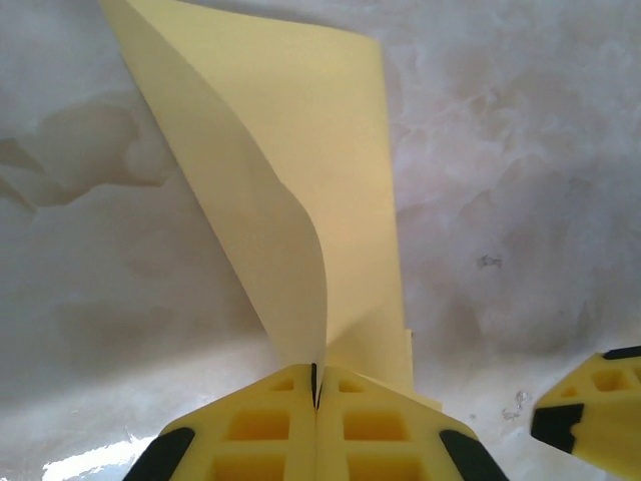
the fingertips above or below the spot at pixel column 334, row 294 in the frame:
below
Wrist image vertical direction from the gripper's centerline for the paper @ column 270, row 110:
up
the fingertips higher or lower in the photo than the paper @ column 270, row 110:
lower
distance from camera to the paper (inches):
5.1
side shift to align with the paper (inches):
left: 0.6
